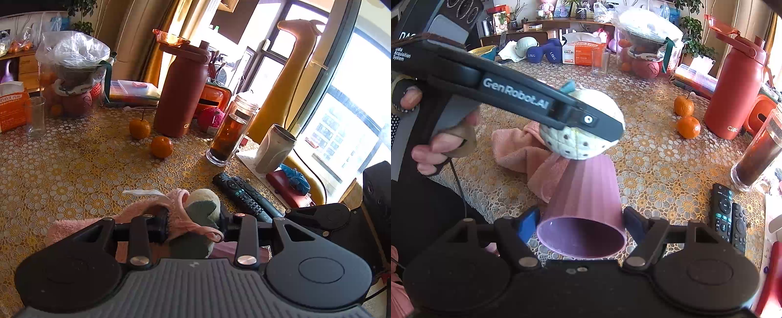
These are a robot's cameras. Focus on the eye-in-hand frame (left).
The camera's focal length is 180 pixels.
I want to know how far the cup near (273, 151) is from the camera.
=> In this image, the depth of the cup near (273, 151) is roughly 46.0 centimeters.
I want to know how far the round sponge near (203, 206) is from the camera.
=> In this image, the depth of the round sponge near (203, 206) is roughly 12.7 centimeters.
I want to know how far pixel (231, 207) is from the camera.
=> In this image, the depth of pixel (231, 207) is roughly 36.0 centimeters.
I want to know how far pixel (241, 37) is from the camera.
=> In this image, the depth of pixel (241, 37) is roughly 183.2 centimeters.
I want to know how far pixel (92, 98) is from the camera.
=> In this image, the depth of pixel (92, 98) is roughly 41.2 centimeters.
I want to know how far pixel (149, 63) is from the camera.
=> In this image, the depth of pixel (149, 63) is roughly 135.9 centimeters.
